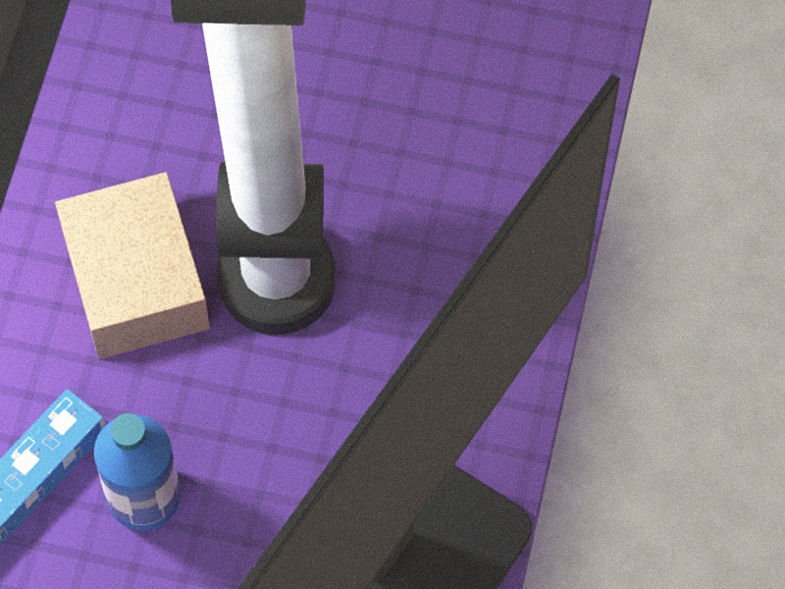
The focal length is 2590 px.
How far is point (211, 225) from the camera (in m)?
2.534
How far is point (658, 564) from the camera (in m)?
3.262
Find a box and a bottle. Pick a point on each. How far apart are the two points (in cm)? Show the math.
Box: pixel (132, 265), depth ≈ 243.8 cm
Bottle: pixel (137, 471), depth ≈ 228.8 cm
Difference in the image plane ≈ 18.5 cm
Depth difference = 243.8 - 228.8 = 15.0 cm
Distance = sqrt(difference in the image plane^2 + depth difference^2) = sqrt(18.5^2 + 15.0^2) = 23.8 cm
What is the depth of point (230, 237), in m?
2.330
